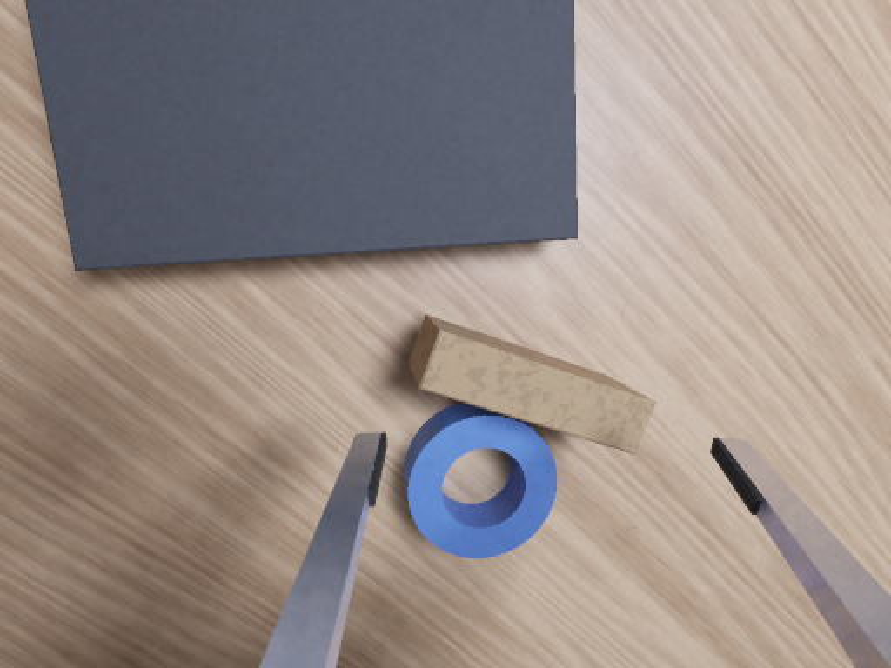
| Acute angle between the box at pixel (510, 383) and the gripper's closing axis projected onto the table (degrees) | 19 degrees |
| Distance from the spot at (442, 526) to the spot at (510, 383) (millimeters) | 66 mm |
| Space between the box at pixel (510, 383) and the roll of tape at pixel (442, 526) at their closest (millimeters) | 5 mm |
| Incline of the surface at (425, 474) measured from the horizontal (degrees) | 0 degrees |
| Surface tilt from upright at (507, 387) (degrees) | 90 degrees |
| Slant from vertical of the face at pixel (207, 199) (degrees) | 90 degrees |
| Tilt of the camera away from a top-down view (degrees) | 13 degrees |
